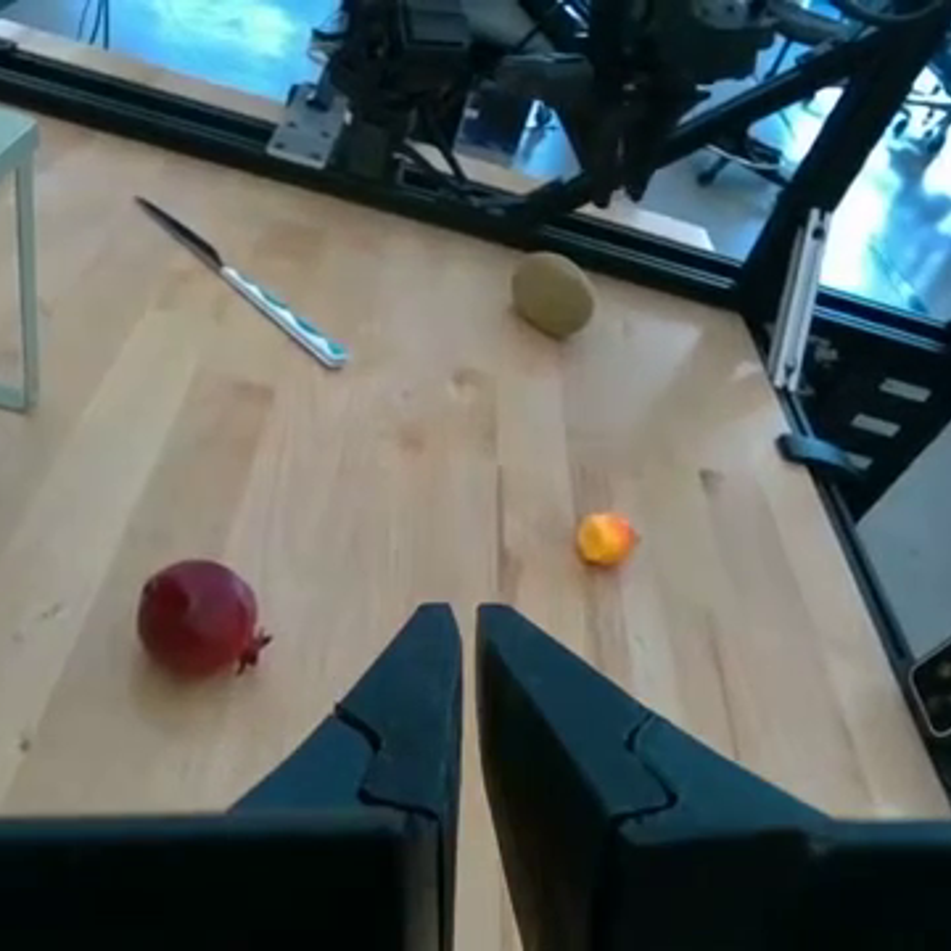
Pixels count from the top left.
What horizontal direction, left or right, takes the brownish-green oval fruit at pixel x=548, y=281 to the dark red round fruit at pixel x=202, y=635 in this picture?
A. left
B. right

A

Which is it in the photo: is the brownish-green oval fruit at pixel x=548, y=281 up or down from the dark red round fruit at pixel x=202, y=635?
A. up
B. down

A

With fingers that open to 4 cm, is the brownish-green oval fruit at pixel x=548, y=281 narrow enough for the gripper to close around it?
A. No
B. Yes

A

Does the dark red round fruit at pixel x=202, y=635 lie closer to the camera than the brownish-green oval fruit at pixel x=548, y=281, or farther from it?
A. farther
B. closer

B

Is the dark red round fruit at pixel x=202, y=635 narrow enough for a 2 cm grip?
A. No
B. Yes

A

